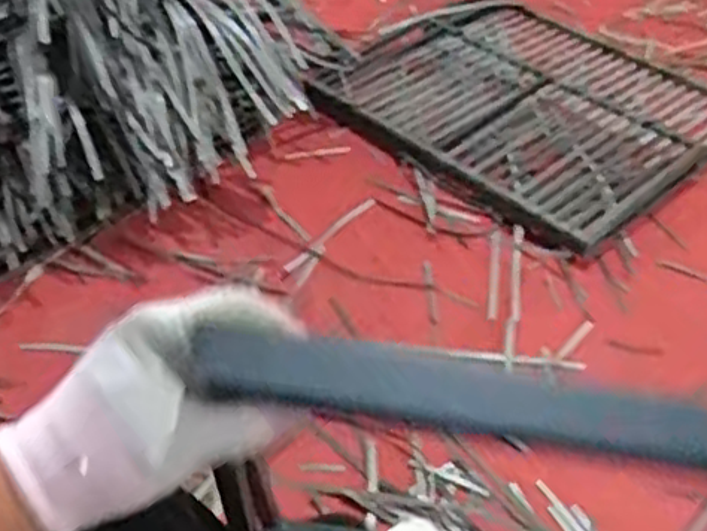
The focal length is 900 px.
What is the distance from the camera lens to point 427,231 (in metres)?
1.427

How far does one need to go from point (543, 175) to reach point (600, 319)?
31.4 cm

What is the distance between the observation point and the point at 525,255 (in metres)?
1.380

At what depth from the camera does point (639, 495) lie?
1043 millimetres

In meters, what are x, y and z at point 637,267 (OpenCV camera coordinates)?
(0.435, 0.003, 1.380)

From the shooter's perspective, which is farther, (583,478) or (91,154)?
(91,154)

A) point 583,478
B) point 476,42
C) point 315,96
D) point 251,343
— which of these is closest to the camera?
point 251,343

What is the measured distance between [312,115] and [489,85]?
385 mm

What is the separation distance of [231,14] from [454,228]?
48.5 cm

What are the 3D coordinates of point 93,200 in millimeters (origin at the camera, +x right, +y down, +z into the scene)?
(-372, -93, 1288)

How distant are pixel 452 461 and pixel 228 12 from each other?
78.1 centimetres

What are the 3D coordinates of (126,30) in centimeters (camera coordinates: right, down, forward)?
(-31.1, -32.2, 123.3)

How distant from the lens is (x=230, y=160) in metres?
1.485

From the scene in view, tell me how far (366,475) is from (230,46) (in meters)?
0.718

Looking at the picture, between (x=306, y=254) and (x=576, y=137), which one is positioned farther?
(x=576, y=137)

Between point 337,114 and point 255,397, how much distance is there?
4.331 feet

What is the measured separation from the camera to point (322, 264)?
134.6 centimetres

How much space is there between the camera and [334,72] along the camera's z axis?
163.1 cm

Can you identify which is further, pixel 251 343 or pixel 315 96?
pixel 315 96

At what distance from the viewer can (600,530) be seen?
103.3 cm

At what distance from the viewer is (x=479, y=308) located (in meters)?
1.311

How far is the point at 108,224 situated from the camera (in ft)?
4.286

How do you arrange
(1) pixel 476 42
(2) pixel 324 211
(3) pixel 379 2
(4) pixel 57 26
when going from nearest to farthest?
(4) pixel 57 26
(2) pixel 324 211
(1) pixel 476 42
(3) pixel 379 2
